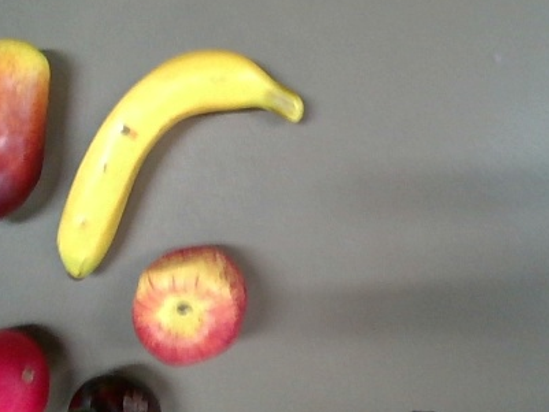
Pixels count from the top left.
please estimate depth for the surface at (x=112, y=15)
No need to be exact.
37 centimetres
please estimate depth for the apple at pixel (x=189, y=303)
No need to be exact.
31 centimetres
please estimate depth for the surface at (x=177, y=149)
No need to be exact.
37 centimetres
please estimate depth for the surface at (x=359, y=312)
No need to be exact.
37 centimetres
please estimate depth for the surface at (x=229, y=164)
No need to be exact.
37 centimetres
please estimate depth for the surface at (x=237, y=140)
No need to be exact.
37 centimetres
